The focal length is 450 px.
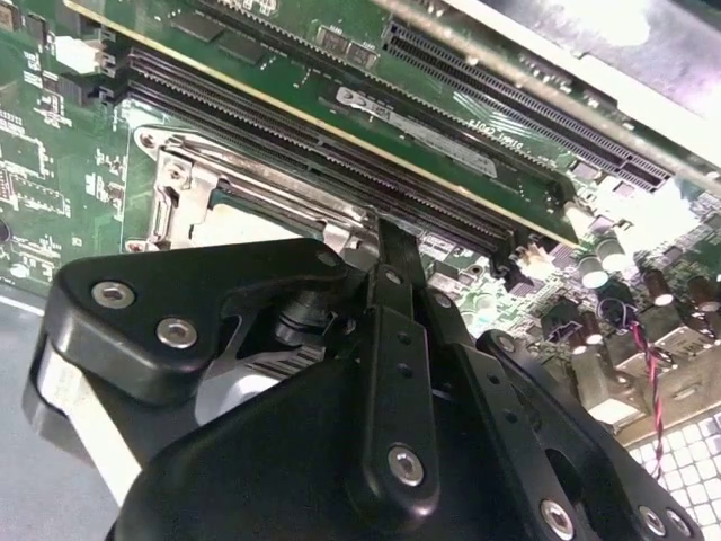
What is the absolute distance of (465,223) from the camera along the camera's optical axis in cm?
15.9

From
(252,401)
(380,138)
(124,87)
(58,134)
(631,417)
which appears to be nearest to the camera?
(252,401)

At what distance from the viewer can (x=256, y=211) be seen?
6.35 inches

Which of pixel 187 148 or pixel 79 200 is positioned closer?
pixel 187 148

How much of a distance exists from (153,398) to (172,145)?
0.107 meters

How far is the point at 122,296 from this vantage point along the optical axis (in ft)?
0.232

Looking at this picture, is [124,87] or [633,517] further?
[124,87]

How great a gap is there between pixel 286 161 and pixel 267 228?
0.090 feet

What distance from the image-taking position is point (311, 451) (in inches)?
2.61

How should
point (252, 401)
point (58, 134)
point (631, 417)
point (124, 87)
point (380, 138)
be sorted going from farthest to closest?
point (631, 417)
point (58, 134)
point (124, 87)
point (380, 138)
point (252, 401)

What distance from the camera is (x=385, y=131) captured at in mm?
114

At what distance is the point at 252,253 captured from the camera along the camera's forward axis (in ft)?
0.323

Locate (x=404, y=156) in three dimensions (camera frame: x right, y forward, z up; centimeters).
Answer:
(1.1, 11.1, 2.8)

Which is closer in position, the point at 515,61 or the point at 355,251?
the point at 515,61

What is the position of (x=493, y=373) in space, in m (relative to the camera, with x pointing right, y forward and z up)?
(0.029, 0.094, -0.022)

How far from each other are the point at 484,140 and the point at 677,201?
0.067 m

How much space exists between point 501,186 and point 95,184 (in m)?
0.149

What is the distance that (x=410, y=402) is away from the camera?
74 millimetres

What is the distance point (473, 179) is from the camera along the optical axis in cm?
11.8

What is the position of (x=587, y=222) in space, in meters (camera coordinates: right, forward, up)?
(0.067, 0.130, 0.013)

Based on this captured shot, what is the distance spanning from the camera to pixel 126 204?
6.85 inches

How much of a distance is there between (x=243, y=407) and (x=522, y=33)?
65 mm

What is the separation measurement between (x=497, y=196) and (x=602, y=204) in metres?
0.053
